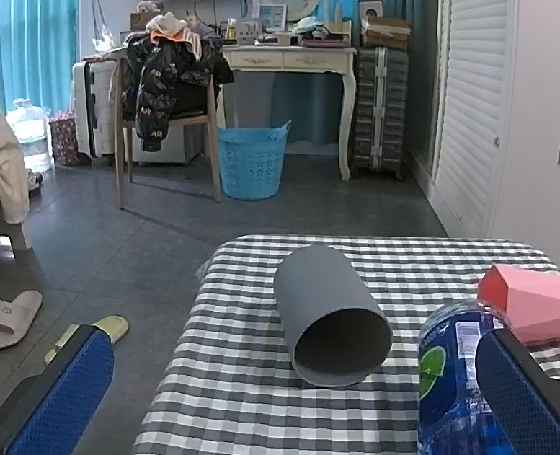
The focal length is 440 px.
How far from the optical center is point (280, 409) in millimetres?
286

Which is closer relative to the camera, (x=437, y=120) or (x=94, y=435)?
(x=94, y=435)

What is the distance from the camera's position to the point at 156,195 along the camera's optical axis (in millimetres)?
2151

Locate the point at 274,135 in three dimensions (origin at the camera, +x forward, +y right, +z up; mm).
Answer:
(2077, -29, 433)

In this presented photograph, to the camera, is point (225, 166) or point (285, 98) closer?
point (225, 166)

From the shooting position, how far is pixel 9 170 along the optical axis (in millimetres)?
1353

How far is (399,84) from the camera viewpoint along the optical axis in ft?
7.197

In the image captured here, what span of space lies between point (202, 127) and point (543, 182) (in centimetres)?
200.4

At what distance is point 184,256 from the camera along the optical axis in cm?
158.4

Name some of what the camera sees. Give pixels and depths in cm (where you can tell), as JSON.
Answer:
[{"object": "white wardrobe", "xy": [482, 35], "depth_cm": 131.8}, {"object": "chair", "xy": [194, 120], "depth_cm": 190.5}, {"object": "grey cup", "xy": [334, 320]}, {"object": "pink faceted cup", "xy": [536, 298], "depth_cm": 31.0}, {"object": "blue labelled container", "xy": [453, 396], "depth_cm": 22.0}]

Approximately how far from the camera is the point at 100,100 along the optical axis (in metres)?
2.460

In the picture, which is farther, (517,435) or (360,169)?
(360,169)

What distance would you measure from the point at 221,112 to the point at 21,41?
1.956 metres

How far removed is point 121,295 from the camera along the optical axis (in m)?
1.333

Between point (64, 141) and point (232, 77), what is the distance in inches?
50.35

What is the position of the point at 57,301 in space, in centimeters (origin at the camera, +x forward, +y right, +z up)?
(127.0, -70.5, -24.1)

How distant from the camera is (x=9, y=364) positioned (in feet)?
3.200

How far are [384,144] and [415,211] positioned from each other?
0.510 m
